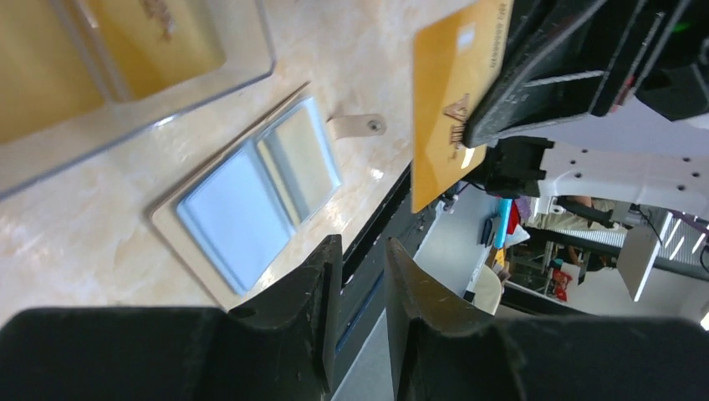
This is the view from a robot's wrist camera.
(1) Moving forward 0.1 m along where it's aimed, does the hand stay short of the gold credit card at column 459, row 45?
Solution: nope
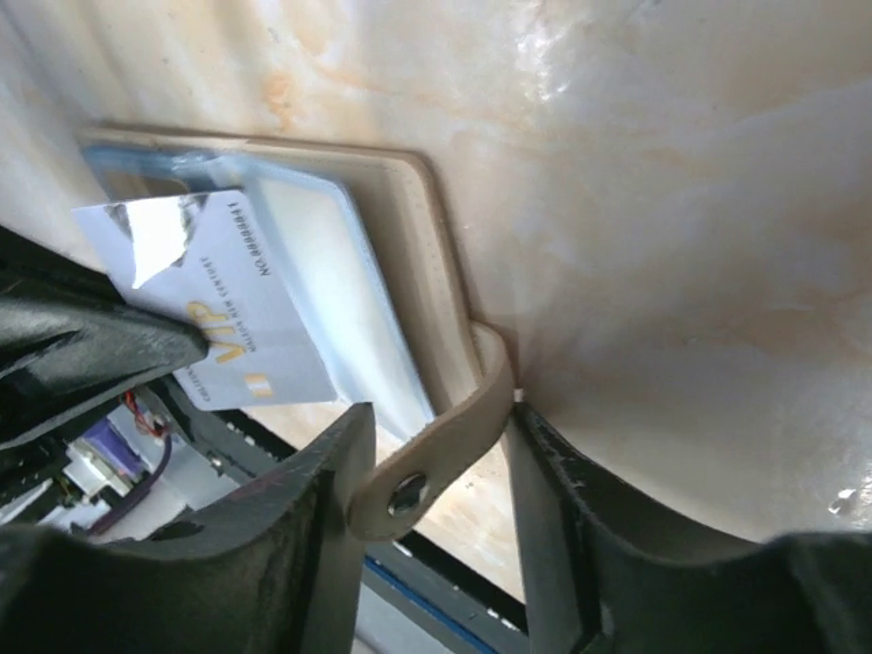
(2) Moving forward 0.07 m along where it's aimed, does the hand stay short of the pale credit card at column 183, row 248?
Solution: nope
